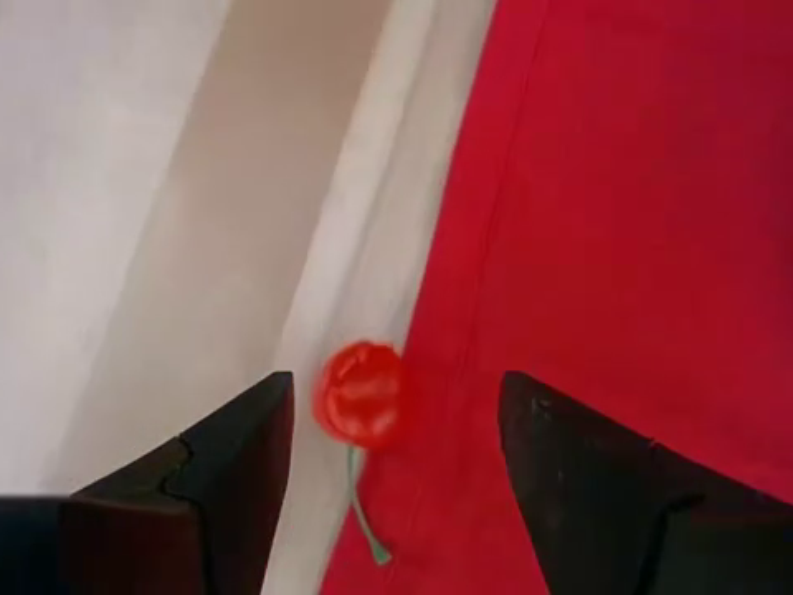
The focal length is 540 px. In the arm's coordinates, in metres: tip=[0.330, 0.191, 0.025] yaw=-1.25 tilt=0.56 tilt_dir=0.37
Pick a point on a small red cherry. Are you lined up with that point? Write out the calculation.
Small red cherry: pixel (362, 394)
Spot straight below the gripper: (397, 399)
Offset right in the image ≈ -0.008 m
Offset up in the image ≈ 0.001 m
Image right, in the arm's axes = (cos(yaw), sin(yaw)) = (cos(-1.25), sin(-1.25)) = (0.315, -0.949)
Image up, in the arm's axes = (-sin(yaw), cos(yaw)) = (0.949, 0.315)
Move = offset right × image right + offset up × image up = -0.008 × (0.315, -0.949) + 0.001 × (0.949, 0.315) = (-0.002, 0.008) m
New position = tip + move = (0.330, 0.191) + (-0.002, 0.008) = (0.328, 0.199) m
Length of the move = √((-0.002)² + 0.008²) = 0.008 m
Lined up (within 0.02 m)? 0.008 < 0.02, so yes
